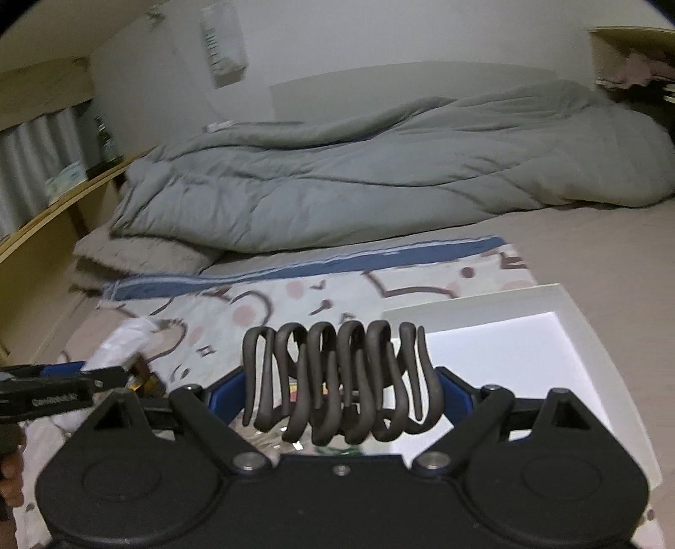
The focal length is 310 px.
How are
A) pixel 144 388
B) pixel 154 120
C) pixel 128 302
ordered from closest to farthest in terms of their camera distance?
pixel 144 388
pixel 128 302
pixel 154 120

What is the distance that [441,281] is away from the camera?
50.8 centimetres

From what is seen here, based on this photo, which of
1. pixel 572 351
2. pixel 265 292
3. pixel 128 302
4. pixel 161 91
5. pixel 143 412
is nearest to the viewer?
pixel 143 412

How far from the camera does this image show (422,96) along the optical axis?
92.1 cm

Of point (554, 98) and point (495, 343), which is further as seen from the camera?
point (554, 98)

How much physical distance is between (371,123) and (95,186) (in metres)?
0.952

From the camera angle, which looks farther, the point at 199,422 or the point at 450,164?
the point at 450,164

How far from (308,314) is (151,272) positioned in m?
0.445

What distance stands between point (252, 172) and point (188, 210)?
210 millimetres

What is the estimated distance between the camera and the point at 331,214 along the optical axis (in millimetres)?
693

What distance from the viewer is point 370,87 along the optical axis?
97.0 cm

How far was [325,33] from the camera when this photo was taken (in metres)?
0.853

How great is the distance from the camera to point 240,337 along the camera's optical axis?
0.505 metres

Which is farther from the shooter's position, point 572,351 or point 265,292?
point 265,292

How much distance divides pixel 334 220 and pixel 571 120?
33.74 inches

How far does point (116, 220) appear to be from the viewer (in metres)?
0.619

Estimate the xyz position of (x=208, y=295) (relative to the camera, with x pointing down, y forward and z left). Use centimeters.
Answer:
(0.7, 59.5, 27.4)

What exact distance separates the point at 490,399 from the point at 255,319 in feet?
1.576

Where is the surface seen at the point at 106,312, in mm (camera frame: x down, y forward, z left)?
(48, 606, 580)

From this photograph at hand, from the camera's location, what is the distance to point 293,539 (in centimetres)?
3.7

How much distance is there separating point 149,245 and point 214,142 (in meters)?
0.400

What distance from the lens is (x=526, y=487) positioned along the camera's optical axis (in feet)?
0.139

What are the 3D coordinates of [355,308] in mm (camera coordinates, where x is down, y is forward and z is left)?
(25, 503, -17)
